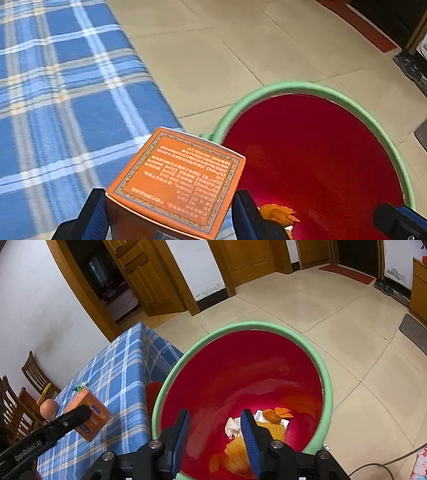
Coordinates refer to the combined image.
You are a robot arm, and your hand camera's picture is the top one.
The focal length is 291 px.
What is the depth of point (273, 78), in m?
1.250
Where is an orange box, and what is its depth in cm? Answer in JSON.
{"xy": [178, 198], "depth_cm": 10.7}
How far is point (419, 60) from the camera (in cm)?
175.4
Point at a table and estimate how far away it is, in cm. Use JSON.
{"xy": [27, 92], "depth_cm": 22.5}
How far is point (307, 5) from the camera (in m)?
1.995
